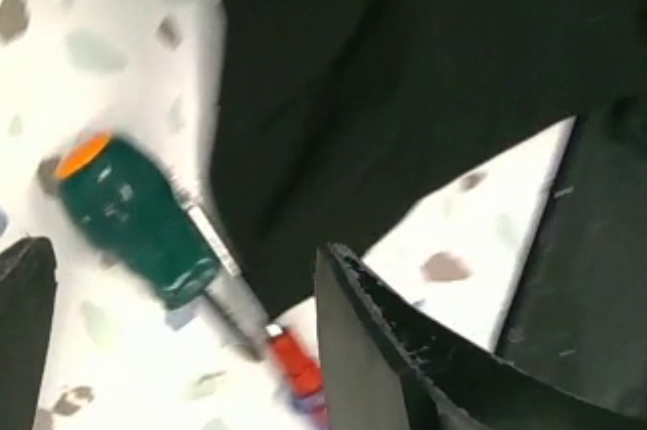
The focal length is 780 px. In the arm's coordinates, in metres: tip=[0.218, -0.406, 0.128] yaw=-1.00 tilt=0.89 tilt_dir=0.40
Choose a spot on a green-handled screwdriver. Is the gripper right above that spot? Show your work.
Green-handled screwdriver: pixel (118, 196)
Spot straight below the gripper: (131, 215)
Offset right in the picture ≈ -0.004 m
Offset up in the picture ≈ 0.006 m
Picture right, in the arm's axes = (cos(yaw), sin(yaw)) = (cos(-1.00), sin(-1.00)) = (0.540, -0.841)
Picture up, in the arm's axes = (-sin(yaw), cos(yaw)) = (0.841, 0.540)
Move = offset right × picture right + offset up × picture up = -0.004 × (0.540, -0.841) + 0.006 × (0.841, 0.540) = (0.003, 0.007) m
Goal = tip + move = (0.218, -0.406) + (0.003, 0.007) = (0.221, -0.399) m
Length of the move = √(0.003² + 0.007²) = 0.008 m
Lined up (within 0.02 m)? 0.008 < 0.02, so yes
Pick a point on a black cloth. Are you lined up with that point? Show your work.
Black cloth: pixel (427, 2)
Spot straight below the gripper: (131, 215)
Offset right in the picture ≈ 0.100 m
Offset up in the picture ≈ 0.071 m
Picture right, in the arm's axes = (cos(yaw), sin(yaw)) = (cos(-1.00), sin(-1.00)) = (0.540, -0.841)
Picture up, in the arm's axes = (-sin(yaw), cos(yaw)) = (0.841, 0.540)
Move = offset right × picture right + offset up × picture up = 0.100 × (0.540, -0.841) + 0.071 × (0.841, 0.540) = (0.114, -0.046) m
Goal = tip + move = (0.218, -0.406) + (0.114, -0.046) = (0.332, -0.452) m
Length of the move = √(0.114² + (-0.046)²) = 0.123 m
Lined up (within 0.02 m)? 0.123 ≥ 0.02, so no
